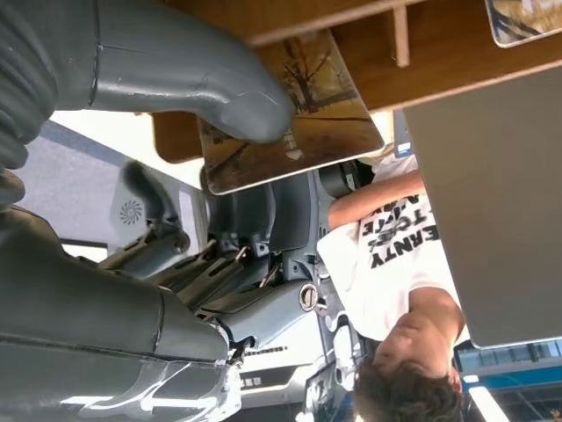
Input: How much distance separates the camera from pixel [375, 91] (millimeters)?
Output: Roughly 131 millimeters.
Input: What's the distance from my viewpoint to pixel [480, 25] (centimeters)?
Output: Roughly 12.2 centimeters.
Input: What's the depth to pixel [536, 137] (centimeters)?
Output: Roughly 26.8 centimeters.
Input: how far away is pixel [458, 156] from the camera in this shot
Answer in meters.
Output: Roughly 0.287 meters.
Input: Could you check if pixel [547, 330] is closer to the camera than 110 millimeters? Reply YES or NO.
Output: NO.
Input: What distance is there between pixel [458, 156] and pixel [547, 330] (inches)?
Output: Roughly 5.3 inches.
